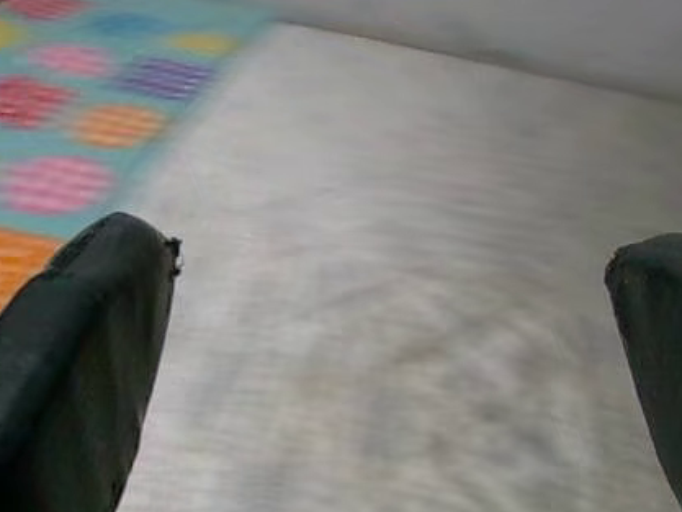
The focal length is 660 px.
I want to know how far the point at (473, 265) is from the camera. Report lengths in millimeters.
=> 810 millimeters
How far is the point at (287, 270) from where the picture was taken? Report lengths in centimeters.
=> 75.8 centimeters
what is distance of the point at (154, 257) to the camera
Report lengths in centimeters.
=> 9.1 centimeters
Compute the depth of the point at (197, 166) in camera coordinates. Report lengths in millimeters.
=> 905 millimeters
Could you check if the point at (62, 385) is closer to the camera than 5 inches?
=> Yes
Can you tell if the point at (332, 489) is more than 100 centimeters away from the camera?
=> No
